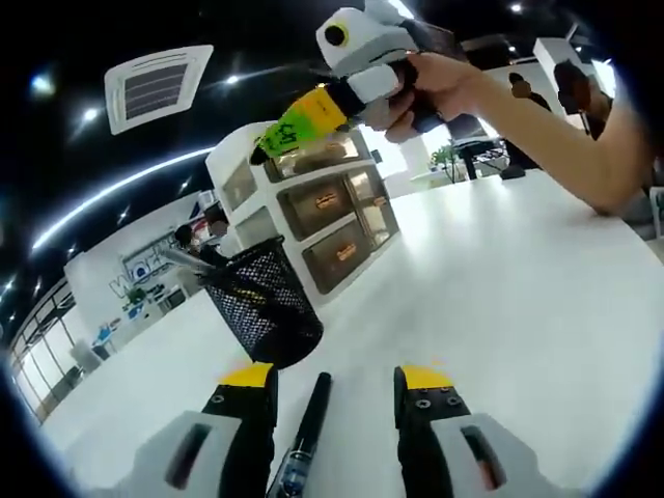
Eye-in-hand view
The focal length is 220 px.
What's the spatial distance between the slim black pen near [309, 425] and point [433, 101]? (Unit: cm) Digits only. 28.3
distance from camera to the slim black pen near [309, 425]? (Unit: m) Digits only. 0.097
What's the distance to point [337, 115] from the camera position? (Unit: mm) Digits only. 126
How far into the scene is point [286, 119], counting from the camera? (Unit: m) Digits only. 0.134
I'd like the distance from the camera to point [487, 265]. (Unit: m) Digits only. 0.172
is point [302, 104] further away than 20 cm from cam No.
